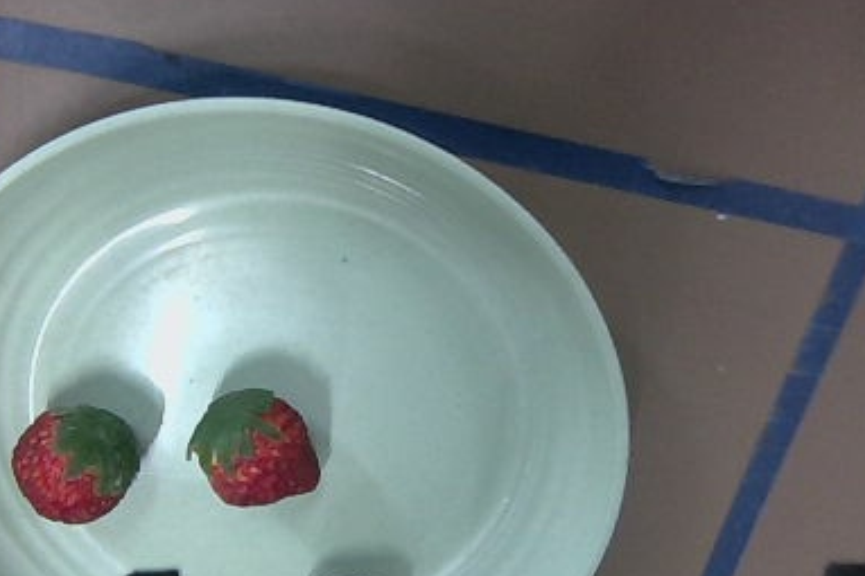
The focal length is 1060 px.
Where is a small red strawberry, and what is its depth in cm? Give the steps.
Pixel: (254, 448)
Endpoints: (234, 394), (266, 502)
Apparent span = √((266 - 234)² + (502 - 394)²) = 113 px
Real span ≈ 3.0 cm
Distance = focal length × real span / apparent span = 1060 × 3.0 / 113 = 28.1 cm
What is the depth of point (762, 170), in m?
0.275
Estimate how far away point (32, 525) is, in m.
0.307
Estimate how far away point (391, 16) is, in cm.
25.8
